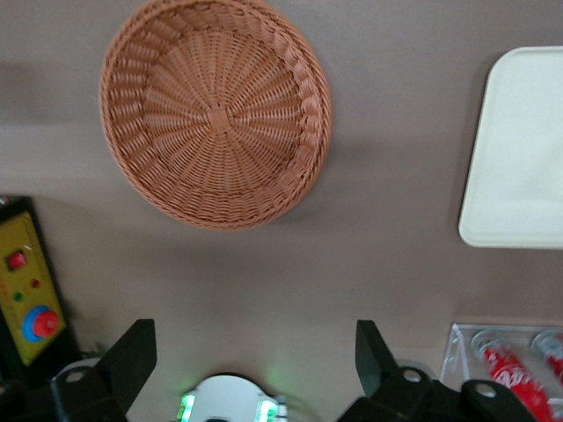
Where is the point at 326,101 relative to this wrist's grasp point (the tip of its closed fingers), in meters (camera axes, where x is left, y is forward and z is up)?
(-0.062, 0.234, 0.186)

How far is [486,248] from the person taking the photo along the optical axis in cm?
51.7

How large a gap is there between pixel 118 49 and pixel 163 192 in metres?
0.184

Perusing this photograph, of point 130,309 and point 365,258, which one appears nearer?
point 365,258

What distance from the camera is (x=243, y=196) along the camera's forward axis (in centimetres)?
49.6

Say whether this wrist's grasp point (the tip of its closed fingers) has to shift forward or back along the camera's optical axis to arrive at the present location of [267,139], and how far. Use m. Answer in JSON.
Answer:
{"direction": "forward", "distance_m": 0.304}

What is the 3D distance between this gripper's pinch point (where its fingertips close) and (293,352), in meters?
0.508

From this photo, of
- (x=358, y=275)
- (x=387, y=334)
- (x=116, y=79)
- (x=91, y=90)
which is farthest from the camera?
(x=387, y=334)

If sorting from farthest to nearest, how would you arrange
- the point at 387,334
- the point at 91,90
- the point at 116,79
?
the point at 387,334 → the point at 91,90 → the point at 116,79

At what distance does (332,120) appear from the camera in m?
0.461

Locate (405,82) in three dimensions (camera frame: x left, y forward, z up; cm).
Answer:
(-15.7, 43.6, 17.1)

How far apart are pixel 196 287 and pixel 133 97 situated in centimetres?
31.8

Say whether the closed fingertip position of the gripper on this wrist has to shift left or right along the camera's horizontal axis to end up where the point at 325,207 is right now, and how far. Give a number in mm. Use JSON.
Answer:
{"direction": "right", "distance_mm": 75}

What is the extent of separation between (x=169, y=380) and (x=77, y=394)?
678mm

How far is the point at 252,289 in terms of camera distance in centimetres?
58.2

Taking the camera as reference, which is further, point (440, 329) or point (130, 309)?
point (130, 309)

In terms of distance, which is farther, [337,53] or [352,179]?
[352,179]

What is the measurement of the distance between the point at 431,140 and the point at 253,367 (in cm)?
50.8

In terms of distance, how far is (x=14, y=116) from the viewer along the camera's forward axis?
0.499 metres

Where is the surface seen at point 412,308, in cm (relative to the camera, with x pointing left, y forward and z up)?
(-21.5, 57.0, -15.5)

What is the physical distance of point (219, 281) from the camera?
1.911 ft

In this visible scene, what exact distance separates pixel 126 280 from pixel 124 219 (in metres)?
0.119

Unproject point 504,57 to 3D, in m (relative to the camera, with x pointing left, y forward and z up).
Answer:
(-0.268, 0.413, 0.192)

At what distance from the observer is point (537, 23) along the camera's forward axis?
399 millimetres

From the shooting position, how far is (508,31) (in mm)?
404

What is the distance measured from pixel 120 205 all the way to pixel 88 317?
25.7 centimetres

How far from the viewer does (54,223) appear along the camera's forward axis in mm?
565
